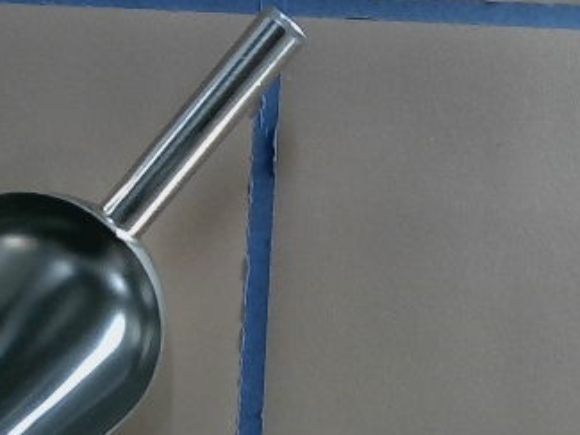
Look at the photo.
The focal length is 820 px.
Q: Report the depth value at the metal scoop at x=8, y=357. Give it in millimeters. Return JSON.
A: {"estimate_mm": 303}
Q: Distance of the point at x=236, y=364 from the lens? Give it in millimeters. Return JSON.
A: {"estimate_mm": 344}
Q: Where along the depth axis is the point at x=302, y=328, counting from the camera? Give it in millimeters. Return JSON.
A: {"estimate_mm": 346}
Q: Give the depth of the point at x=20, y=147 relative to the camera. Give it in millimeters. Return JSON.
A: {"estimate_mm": 343}
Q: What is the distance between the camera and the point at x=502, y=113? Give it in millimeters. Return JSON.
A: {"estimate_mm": 354}
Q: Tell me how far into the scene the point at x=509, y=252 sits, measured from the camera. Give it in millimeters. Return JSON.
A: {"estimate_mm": 352}
